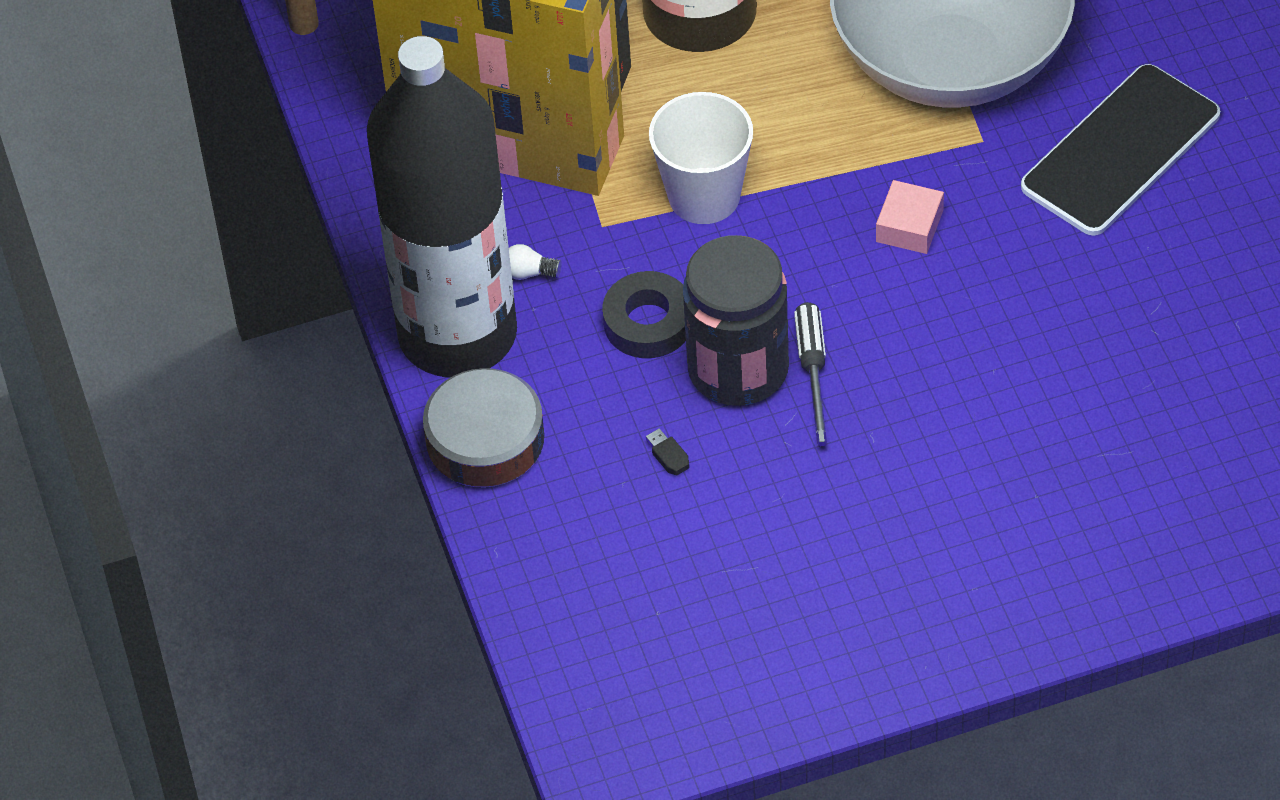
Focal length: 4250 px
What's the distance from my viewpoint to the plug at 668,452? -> About 3.03 meters.
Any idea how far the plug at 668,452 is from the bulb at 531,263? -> About 0.19 meters.
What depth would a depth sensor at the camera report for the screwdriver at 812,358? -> About 3.06 meters.
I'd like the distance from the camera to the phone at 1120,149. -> About 3.17 meters.
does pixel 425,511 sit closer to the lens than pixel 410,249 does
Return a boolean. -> False
